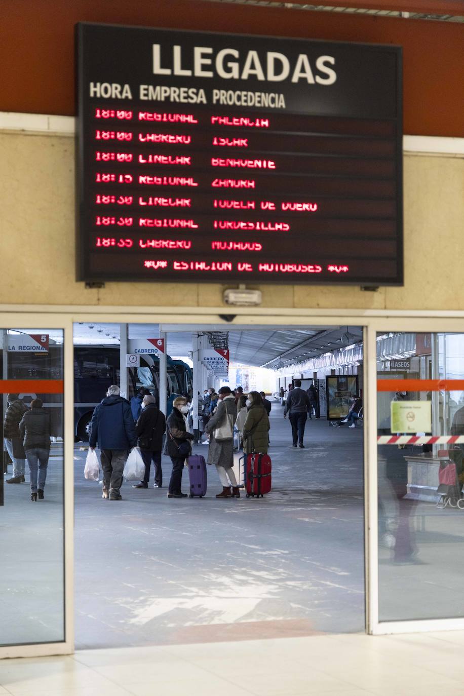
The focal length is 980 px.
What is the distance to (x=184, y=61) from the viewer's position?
6570mm

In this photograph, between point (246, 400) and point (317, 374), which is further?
point (317, 374)

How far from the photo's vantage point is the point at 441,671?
5980 millimetres

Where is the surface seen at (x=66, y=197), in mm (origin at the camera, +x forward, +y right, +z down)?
(6609, -1120, -1014)

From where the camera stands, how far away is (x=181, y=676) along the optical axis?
233 inches

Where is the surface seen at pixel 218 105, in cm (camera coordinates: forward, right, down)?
(659, -9, -163)

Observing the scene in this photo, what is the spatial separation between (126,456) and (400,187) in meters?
9.12

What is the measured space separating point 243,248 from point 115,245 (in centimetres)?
87

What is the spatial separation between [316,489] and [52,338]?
1050 cm

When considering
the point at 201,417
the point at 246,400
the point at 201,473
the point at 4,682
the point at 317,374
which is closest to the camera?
the point at 4,682

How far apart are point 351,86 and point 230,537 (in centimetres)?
612

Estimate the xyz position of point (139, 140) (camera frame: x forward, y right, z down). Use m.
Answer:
(6.42, -0.61, -1.36)

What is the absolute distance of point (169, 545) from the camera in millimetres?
10930

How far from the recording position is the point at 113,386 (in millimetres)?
14953

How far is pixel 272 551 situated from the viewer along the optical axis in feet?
34.6

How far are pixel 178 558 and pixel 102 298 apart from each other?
169 inches

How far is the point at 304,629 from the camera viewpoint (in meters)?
7.27

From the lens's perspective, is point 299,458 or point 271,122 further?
point 299,458

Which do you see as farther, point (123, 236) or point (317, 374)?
point (317, 374)

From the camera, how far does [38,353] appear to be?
6660mm

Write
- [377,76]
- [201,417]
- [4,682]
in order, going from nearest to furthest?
[4,682] < [377,76] < [201,417]

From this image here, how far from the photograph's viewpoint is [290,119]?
6727mm

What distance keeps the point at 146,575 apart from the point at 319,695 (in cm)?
405
